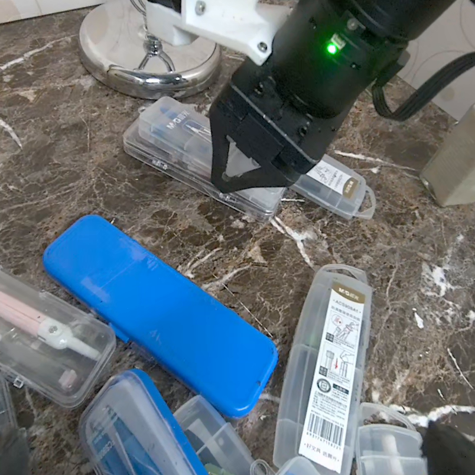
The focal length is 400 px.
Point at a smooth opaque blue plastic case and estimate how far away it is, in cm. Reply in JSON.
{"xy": [160, 312], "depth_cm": 24.4}
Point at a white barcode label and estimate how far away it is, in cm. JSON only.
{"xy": [333, 377], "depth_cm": 23.8}
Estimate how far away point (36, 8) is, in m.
0.454
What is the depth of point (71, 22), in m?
0.428
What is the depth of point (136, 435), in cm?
18.2
